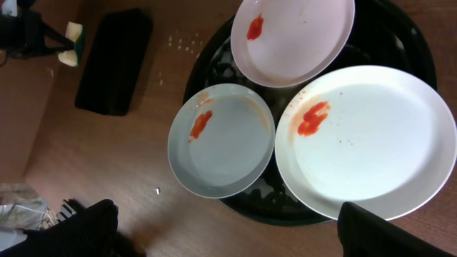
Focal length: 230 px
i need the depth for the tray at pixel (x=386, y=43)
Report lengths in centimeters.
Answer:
29.6 cm
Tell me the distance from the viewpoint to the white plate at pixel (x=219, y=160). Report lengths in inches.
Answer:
15.0 in
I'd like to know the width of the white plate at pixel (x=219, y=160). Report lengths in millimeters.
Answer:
189 mm
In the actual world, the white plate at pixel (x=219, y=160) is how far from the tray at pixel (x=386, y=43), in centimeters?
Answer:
28.6 cm
